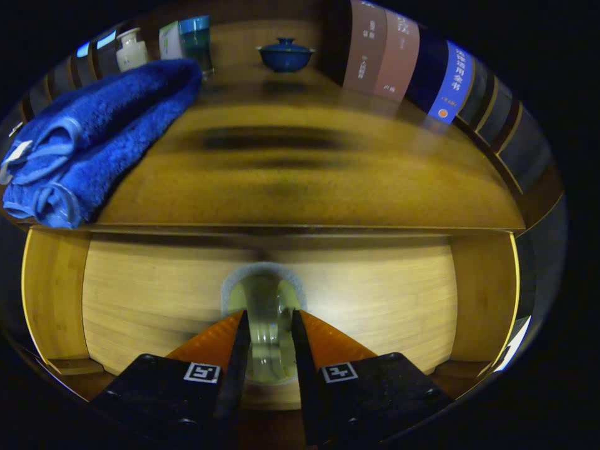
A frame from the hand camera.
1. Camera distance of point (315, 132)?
roughly 5.3 inches
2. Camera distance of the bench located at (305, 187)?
roughly 4.3 inches
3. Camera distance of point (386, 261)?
roughly 8.3 inches
